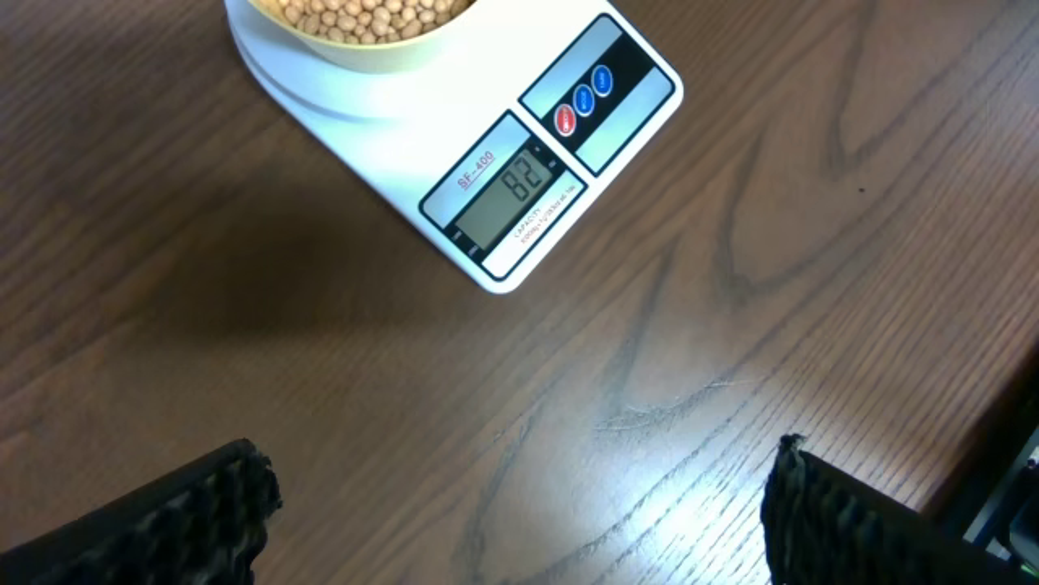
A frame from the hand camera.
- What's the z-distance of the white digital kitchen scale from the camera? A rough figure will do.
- 26 cm
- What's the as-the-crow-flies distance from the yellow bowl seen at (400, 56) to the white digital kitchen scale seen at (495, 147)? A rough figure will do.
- 6 cm
